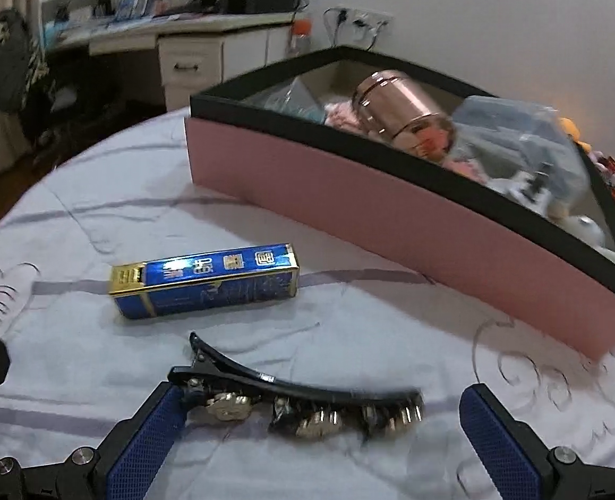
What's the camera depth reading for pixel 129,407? about 9.5 cm
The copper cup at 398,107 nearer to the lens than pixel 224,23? yes
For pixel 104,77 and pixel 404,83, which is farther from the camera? pixel 104,77
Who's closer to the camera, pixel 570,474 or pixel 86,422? pixel 570,474
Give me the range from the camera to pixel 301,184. about 15.9 cm
